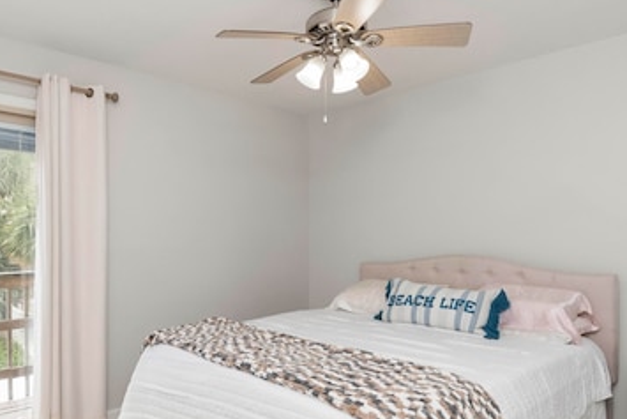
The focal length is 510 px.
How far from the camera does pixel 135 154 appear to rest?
3464 mm

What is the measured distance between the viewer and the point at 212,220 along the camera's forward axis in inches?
157

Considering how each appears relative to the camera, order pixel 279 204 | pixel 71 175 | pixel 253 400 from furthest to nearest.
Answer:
pixel 279 204 > pixel 71 175 > pixel 253 400

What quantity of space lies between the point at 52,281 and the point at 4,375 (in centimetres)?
68

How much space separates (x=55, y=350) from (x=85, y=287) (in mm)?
418

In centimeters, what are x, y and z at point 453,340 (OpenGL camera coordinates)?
(73, -71, -291)

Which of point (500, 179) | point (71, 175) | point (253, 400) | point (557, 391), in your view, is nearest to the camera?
point (253, 400)

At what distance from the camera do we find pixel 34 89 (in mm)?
2960

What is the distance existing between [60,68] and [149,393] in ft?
6.83

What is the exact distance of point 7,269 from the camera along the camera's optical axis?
9.65 feet

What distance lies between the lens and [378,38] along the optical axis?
2.19 meters

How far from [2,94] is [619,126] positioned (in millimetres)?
3629

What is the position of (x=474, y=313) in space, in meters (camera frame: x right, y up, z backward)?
(0.90, -0.60, -3.13)

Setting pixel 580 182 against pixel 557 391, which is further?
pixel 580 182

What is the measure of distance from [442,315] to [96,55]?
273cm

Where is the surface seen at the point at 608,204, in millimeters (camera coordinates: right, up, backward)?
(1686, 32, -3280)

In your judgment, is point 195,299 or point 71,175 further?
point 195,299

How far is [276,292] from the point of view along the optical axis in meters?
4.50

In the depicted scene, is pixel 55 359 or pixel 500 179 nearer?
pixel 55 359

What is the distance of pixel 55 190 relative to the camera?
9.57 ft

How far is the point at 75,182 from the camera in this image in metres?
3.04

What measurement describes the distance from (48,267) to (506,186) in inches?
119

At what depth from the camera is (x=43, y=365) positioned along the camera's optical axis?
2849mm
